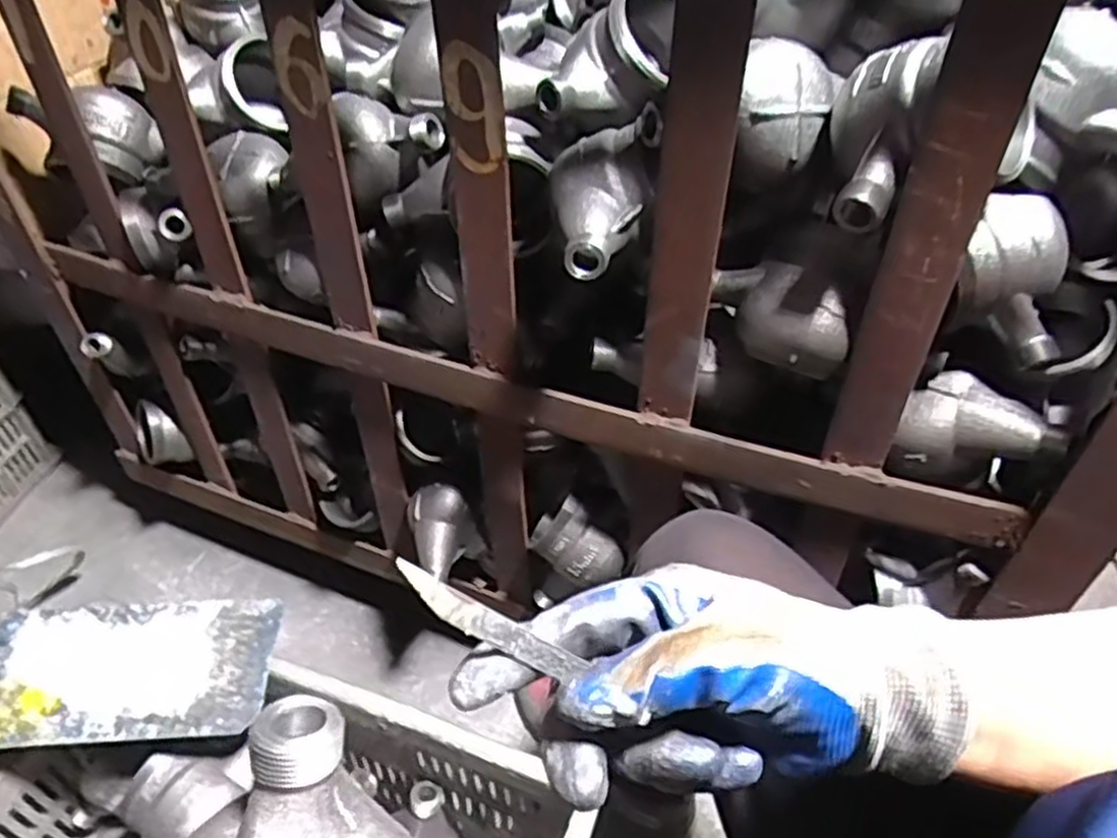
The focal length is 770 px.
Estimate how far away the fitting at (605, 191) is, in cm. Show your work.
Edges: (653, 103), (578, 281)
True size ≈ 11.7 cm
Size in the image = √((653 − 578)² + (281 − 103)²) = 193 px
Distance = focal length × true size ÷ size in the image = 770 × 11.7 ÷ 193 = 46.7 cm
